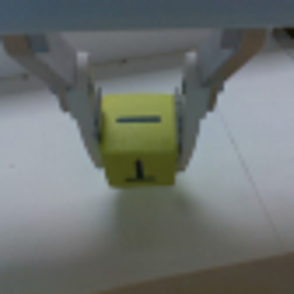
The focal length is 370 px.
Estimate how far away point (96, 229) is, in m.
0.203
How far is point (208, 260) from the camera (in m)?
0.187
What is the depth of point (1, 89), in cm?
29.2
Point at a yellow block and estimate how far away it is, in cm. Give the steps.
Position in the image: (138, 145)
Edges: (103, 141), (173, 141)
Apparent size = 173 - 103 = 70 px
Actual size ≈ 3.3 cm
Depth = focal length · actual size / apparent size = 370 · 3.3 / 70 = 17.4 cm
